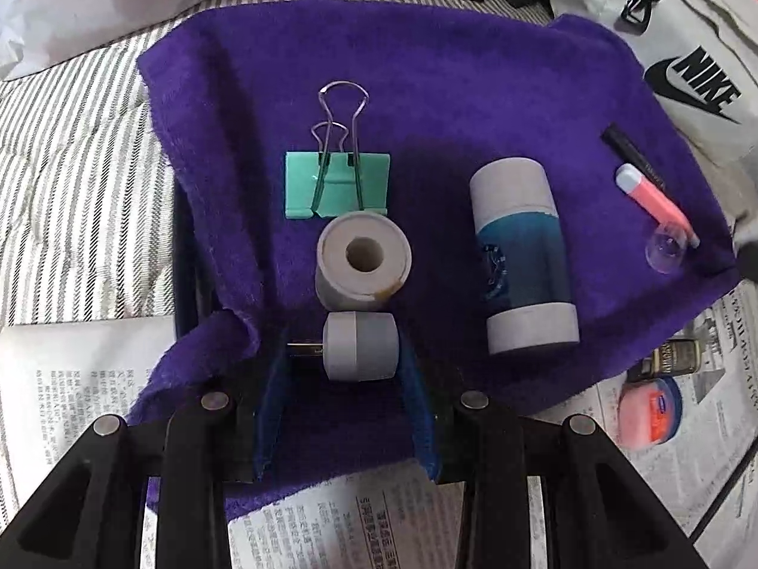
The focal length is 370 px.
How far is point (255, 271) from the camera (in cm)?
12.7
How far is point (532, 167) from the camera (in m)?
0.133
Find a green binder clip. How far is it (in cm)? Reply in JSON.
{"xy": [337, 183], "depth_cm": 14.3}
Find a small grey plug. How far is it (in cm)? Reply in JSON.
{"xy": [360, 345], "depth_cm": 10.5}
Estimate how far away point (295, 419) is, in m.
0.118
